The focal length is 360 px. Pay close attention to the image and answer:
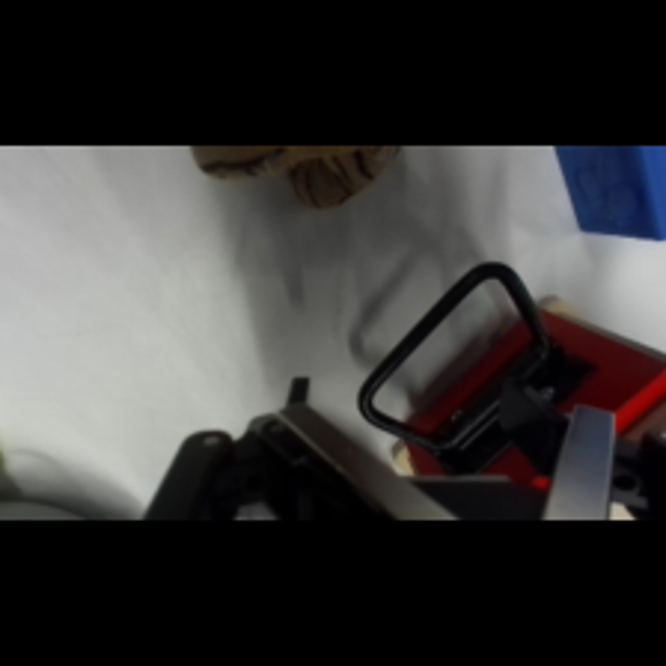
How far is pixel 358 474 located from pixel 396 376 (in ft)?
0.488

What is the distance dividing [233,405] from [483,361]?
0.158 meters

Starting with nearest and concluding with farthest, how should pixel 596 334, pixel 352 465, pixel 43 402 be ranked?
pixel 352 465, pixel 596 334, pixel 43 402

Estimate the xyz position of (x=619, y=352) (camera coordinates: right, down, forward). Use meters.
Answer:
(0.126, 0.007, 0.158)

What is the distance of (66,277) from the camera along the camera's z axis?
0.192 m

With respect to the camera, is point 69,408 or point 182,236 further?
point 69,408

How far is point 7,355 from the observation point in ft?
0.661

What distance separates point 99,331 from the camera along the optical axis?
0.202 m

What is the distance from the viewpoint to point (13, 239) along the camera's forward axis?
18.4 centimetres

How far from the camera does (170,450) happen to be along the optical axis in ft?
0.755

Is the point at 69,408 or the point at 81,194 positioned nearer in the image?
the point at 81,194

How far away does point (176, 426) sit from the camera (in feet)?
0.739

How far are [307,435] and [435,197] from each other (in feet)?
0.514

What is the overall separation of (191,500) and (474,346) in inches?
7.52

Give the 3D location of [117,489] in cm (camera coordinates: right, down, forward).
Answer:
(-14.2, 9.9, 23.5)

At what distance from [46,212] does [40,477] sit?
0.537 ft

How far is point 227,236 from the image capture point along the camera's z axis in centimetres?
19.3

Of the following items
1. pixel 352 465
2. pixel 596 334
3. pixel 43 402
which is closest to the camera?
pixel 352 465

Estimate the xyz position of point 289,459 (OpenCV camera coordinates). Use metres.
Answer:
(-0.012, 0.032, 0.095)

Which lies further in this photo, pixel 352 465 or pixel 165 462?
pixel 165 462

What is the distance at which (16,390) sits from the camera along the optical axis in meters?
0.208

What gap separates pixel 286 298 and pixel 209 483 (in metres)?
0.133

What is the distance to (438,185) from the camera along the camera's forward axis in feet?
0.640
